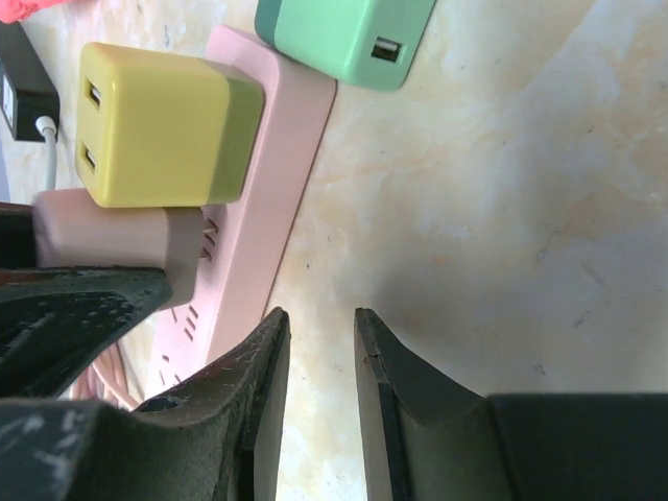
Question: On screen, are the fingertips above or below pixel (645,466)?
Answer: above

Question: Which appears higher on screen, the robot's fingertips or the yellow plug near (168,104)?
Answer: the yellow plug near (168,104)

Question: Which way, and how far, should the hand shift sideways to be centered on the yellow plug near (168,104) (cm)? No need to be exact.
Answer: left by 4 centimeters

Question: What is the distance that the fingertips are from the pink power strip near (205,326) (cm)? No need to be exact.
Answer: approximately 6 centimeters

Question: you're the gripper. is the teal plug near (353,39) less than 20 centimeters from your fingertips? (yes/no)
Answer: yes

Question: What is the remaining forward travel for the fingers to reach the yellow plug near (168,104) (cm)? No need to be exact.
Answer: approximately 2 centimeters

